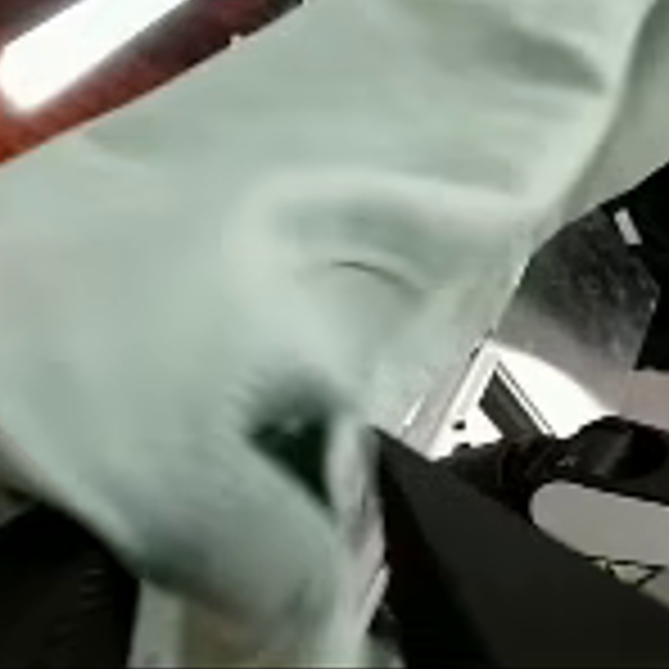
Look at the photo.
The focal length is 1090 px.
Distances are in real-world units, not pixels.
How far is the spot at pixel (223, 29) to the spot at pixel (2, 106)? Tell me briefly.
About 0.248 metres apart.

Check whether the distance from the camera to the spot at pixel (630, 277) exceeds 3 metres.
no

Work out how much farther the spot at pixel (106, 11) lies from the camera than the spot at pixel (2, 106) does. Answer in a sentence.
Depth difference is 0.101 metres.

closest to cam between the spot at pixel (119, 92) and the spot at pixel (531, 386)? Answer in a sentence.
The closer one is the spot at pixel (119, 92).

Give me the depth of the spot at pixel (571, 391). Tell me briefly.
Close to 1.010 metres.

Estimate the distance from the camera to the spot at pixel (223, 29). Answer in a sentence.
Its depth is about 0.854 metres.

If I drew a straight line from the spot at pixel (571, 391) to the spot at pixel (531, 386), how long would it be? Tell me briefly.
Around 0.070 metres.

